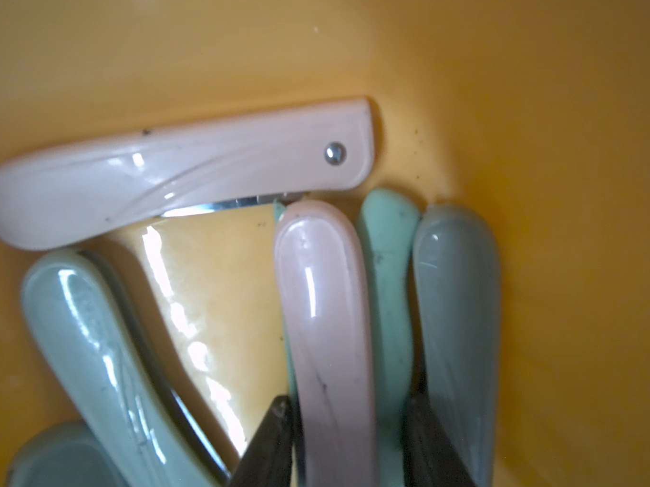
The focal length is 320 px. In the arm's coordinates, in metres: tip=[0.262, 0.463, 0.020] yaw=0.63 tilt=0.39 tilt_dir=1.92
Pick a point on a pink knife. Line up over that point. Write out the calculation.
Pink knife: pixel (320, 273)
Where the gripper would land: (341, 416)
Error right in the picture ≈ -0.007 m
Error up in the picture ≈ 0.043 m
Picture right, in the arm's axes = (cos(yaw), sin(yaw)) = (cos(0.63), sin(0.63)) = (0.808, 0.589)
Picture up, in the arm's axes = (-sin(yaw), cos(yaw)) = (-0.589, 0.808)
Move = error right * picture right + error up * picture up = -0.007 * (0.808, 0.589) + 0.043 * (-0.589, 0.808) = (-0.031, 0.031) m
Target = tip + move = (0.262, 0.463) + (-0.031, 0.031) = (0.231, 0.494) m
Distance to move = sqrt((-0.031)^2 + 0.031^2) = 0.044 m
Already lined up (within 0.02 m)? 0.044 >= 0.02, so no
